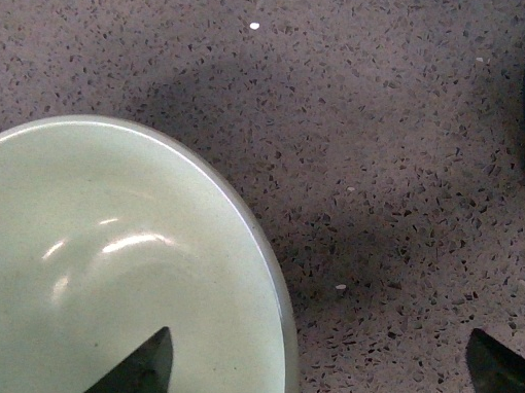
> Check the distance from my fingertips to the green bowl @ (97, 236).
About 9.3 centimetres
